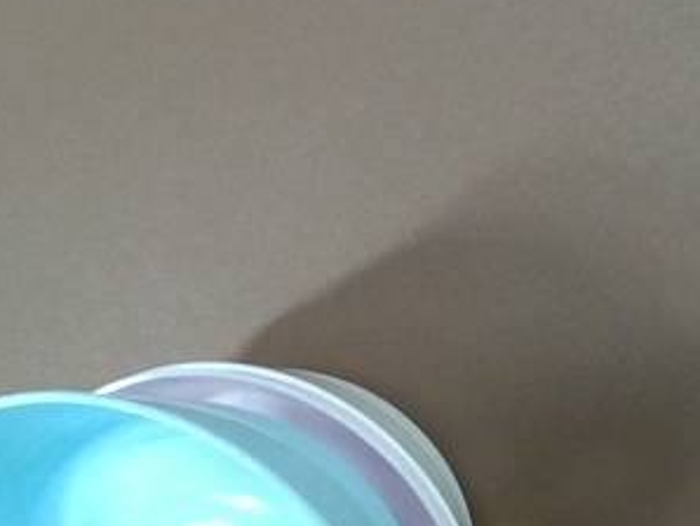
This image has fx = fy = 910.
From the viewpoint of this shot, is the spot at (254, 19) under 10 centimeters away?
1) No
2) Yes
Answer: 1
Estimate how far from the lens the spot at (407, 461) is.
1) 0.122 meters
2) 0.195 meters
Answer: 2
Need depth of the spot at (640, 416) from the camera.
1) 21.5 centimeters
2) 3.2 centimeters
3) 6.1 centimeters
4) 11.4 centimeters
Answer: 1
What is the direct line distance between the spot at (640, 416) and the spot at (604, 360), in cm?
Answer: 1.7 centimeters
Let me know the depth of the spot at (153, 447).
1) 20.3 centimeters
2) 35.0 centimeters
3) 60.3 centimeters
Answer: 1
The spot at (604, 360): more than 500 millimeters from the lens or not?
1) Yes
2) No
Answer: 2
